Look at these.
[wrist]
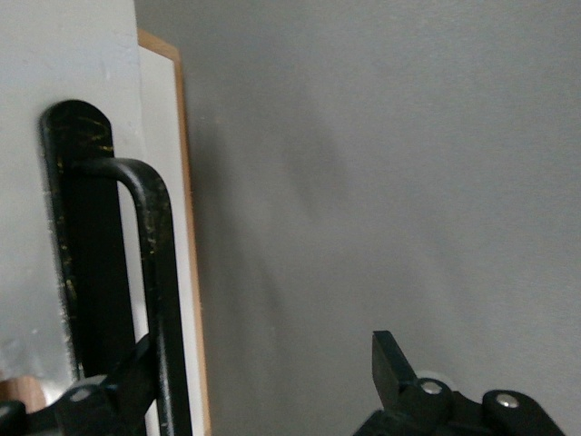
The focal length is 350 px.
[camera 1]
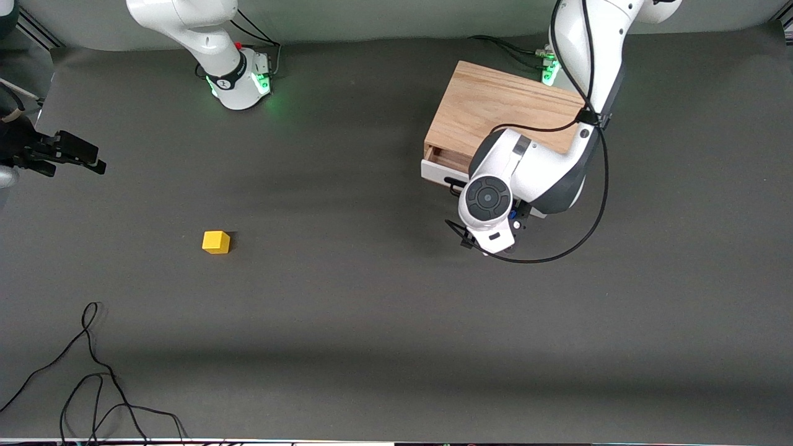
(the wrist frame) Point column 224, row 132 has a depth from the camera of twenty-eight centimetres.
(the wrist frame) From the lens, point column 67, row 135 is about thirteen centimetres away.
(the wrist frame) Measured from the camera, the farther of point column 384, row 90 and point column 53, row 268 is point column 384, row 90.
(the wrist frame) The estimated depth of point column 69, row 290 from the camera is thirteen centimetres.
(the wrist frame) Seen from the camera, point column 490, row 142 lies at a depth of twenty-three centimetres.
